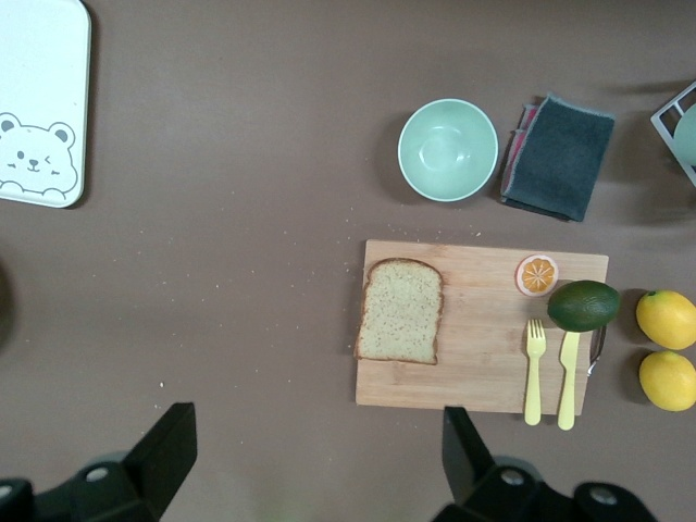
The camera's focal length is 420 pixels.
Query: How far does the wooden cutting board near (x=480, y=372) lie from the point of view of this shot? Say it as you would aloud.
Result: Five hundred ninety-three millimetres
Query: How far does the green bowl near (x=448, y=141) lie from the point of view of this shot? Say it as you would aloud.
Result: Five hundred thirty-three millimetres
Query: How far does the white plate near (x=45, y=57) lie from the point of view of this shot? Say it as you would aloud.
Result: Five hundred thirty millimetres
Query: Wider than 77 millimetres? I mean the green bowl near (x=448, y=141). Yes or no?
Result: Yes
Query: Taking depth into account, what's the distance between the green bowl near (x=448, y=141) and the white plate near (x=45, y=57)? Say it as you would aloud.
Result: Five hundred twenty-four millimetres
